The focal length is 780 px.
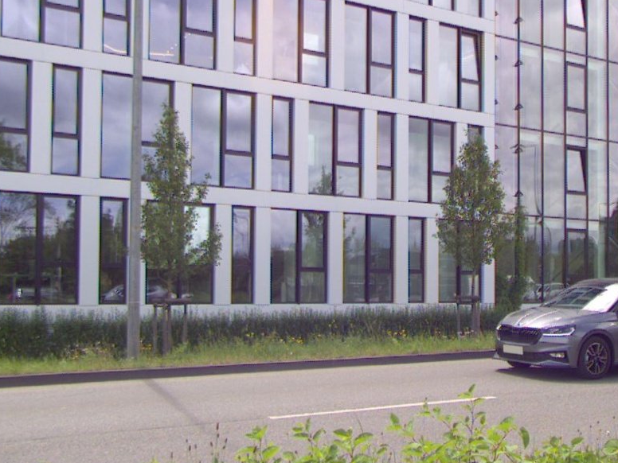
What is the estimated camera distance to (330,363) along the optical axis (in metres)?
11.9

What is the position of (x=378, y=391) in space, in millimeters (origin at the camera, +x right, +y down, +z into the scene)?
(858, 1887, 9465)

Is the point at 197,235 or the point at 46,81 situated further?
the point at 46,81

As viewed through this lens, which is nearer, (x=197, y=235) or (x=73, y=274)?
(x=197, y=235)

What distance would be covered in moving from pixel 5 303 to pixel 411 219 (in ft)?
47.6

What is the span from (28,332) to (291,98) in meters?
10.9

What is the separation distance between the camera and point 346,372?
1100 centimetres

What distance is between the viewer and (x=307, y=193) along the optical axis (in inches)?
1027

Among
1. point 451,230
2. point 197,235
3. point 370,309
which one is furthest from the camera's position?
point 370,309

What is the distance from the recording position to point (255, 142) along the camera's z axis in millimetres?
25310

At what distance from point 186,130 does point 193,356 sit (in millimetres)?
13509

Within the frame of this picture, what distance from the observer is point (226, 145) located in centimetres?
2504

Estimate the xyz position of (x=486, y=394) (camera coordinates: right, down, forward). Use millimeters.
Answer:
(2117, 1866, 9156)

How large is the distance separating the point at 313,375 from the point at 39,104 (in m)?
14.8

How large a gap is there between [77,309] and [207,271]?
4281 mm

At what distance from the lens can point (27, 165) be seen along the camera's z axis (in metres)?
22.0

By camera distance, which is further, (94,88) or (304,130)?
(304,130)

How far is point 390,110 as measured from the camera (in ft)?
92.0

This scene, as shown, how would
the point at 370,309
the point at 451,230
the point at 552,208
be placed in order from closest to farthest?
the point at 451,230 < the point at 370,309 < the point at 552,208

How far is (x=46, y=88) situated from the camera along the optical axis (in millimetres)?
22366

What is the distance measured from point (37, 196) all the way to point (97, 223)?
1742 millimetres

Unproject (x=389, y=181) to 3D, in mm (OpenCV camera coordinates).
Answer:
(2887, -1701, 28021)

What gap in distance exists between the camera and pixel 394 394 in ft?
29.8
